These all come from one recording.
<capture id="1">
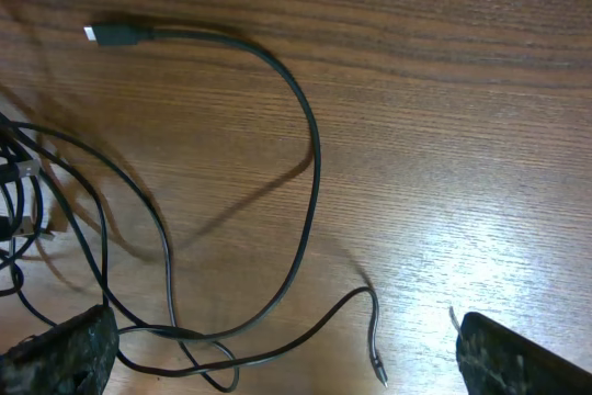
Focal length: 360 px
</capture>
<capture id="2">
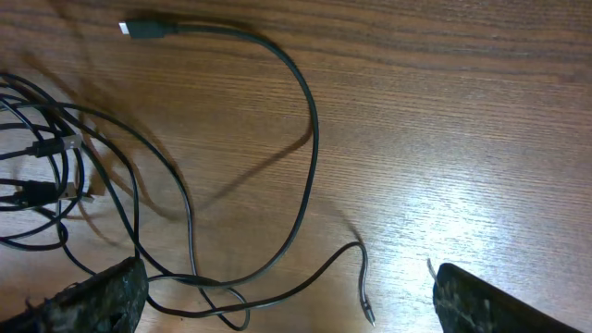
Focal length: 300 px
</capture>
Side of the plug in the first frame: left.
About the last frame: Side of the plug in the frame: left.
